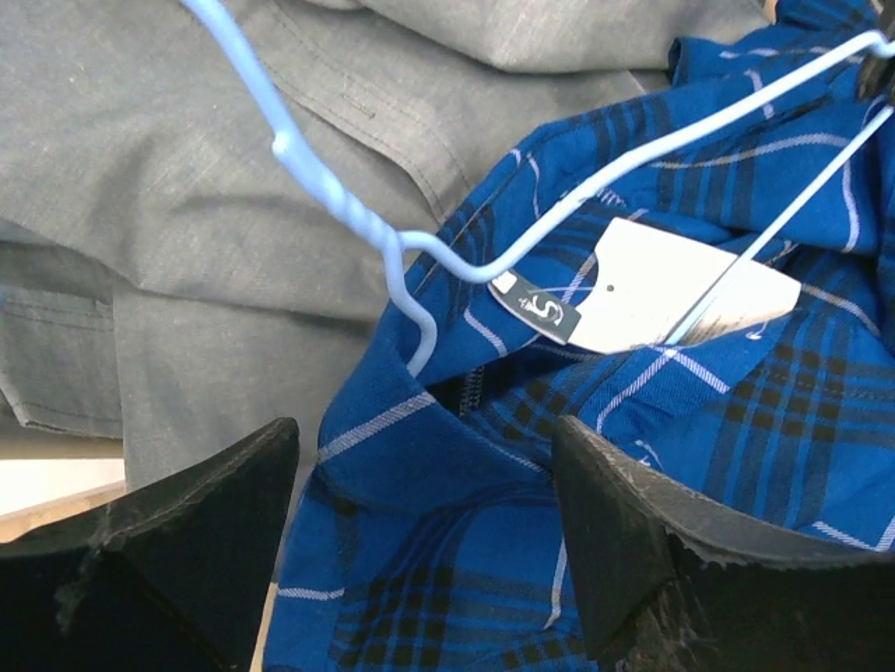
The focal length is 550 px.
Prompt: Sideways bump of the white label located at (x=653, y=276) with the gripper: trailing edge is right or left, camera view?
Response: left

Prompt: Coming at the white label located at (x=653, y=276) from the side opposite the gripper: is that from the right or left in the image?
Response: right

